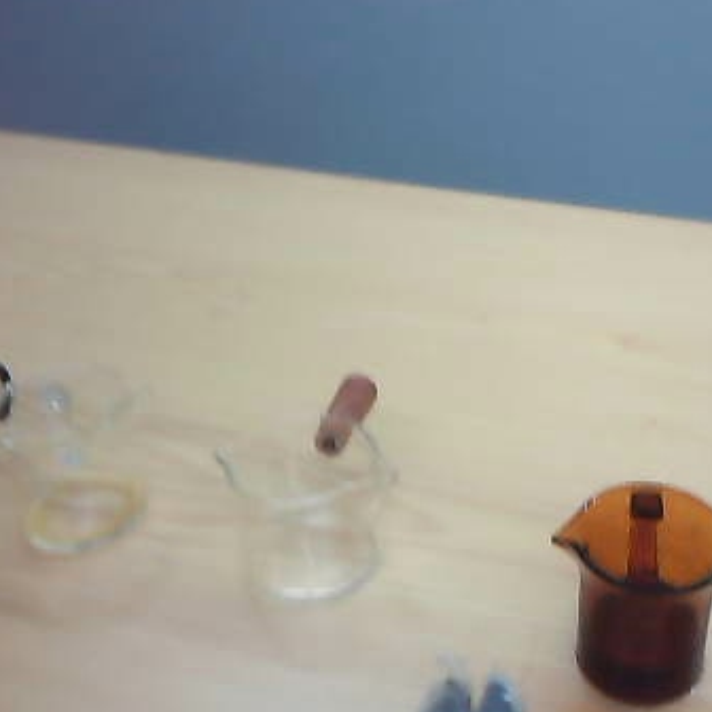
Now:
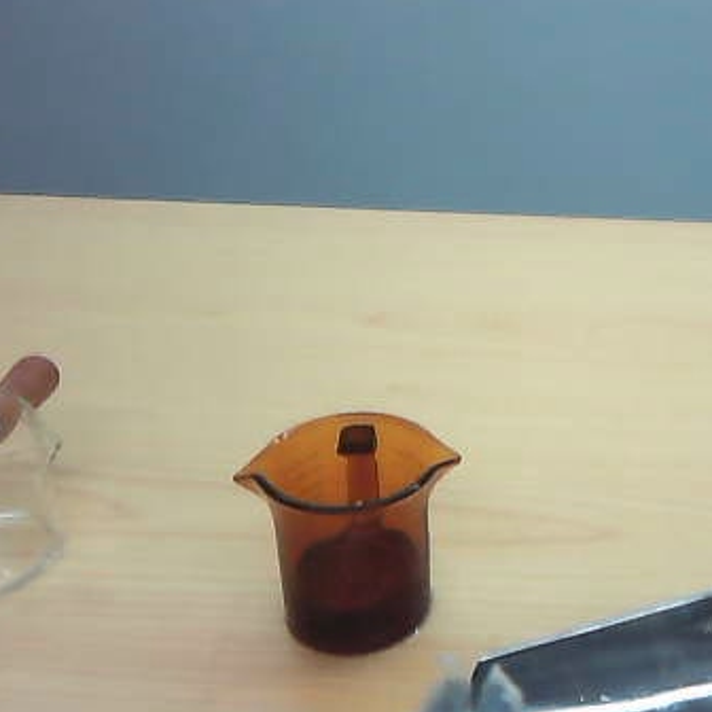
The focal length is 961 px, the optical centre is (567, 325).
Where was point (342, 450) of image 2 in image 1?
[632, 513]
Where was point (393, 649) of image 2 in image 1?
[672, 705]
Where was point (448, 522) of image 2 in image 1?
hidden
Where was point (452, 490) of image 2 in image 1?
hidden
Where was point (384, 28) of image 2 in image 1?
out of view
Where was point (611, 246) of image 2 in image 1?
out of view
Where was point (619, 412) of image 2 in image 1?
out of view
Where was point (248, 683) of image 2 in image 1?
out of view
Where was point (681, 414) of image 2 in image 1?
out of view
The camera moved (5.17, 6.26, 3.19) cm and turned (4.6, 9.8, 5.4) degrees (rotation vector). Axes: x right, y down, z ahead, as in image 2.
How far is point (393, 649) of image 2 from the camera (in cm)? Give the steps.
Same point in image 1: (672, 705)
Lens distortion: small
Without the rotation = (672, 705) rotated by (-4.6, -9.8, -5.4) degrees = (548, 790)
Shift in x = 548 - 393 = 155 px
Pixels from centre = 548 - 567 = -19 px
Depth = (focal length * move right - pixels from centre * move ahead) / shift = (961 * 5.17 - (-19) * 3.19) / 155 = (4968.37 - (-60.61)) / 155 = 5028.98 / 155 = 32.4 cm
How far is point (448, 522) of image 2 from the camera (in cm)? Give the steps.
Same point in image 1: hidden, so can't triangulate
Depth ≈ 39.1 cm
